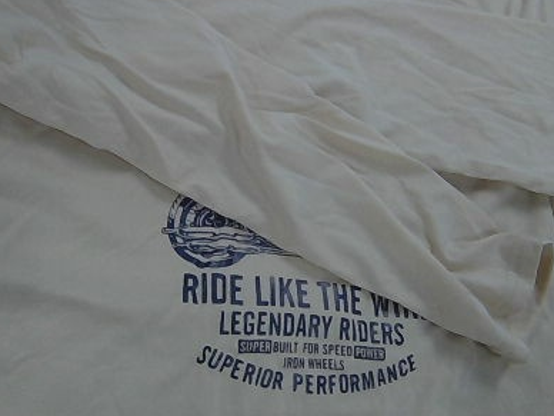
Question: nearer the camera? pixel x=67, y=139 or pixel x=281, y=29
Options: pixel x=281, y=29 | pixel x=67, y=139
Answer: pixel x=67, y=139

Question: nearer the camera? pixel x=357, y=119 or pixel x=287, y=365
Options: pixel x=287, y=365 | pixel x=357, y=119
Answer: pixel x=287, y=365

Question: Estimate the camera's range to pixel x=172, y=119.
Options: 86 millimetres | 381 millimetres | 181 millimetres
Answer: 381 millimetres

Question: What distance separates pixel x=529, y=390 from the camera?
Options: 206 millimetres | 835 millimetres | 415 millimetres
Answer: 415 millimetres

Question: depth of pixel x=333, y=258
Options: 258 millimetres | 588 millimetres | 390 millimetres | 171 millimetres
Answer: 390 millimetres

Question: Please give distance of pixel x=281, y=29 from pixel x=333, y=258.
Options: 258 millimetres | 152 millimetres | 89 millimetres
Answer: 152 millimetres

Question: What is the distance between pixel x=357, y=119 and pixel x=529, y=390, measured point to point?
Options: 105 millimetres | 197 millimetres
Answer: 197 millimetres

